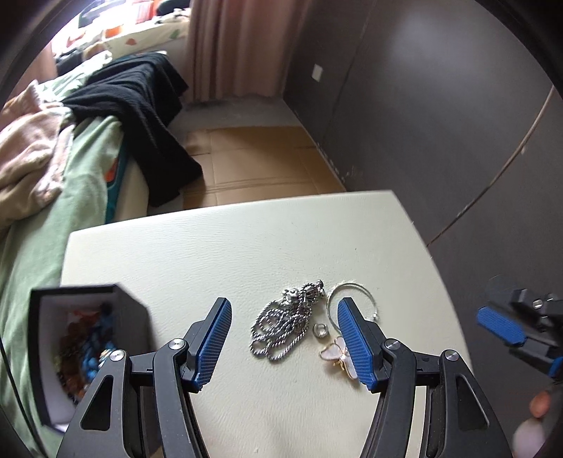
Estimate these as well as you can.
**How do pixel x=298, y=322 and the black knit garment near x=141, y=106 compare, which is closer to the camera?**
pixel x=298, y=322

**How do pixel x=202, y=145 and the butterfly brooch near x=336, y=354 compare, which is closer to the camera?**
the butterfly brooch near x=336, y=354

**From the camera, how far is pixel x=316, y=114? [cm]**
100.4 cm

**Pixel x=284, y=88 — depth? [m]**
1.240 m

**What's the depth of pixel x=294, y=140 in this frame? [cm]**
106.3 cm

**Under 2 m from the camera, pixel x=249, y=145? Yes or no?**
yes

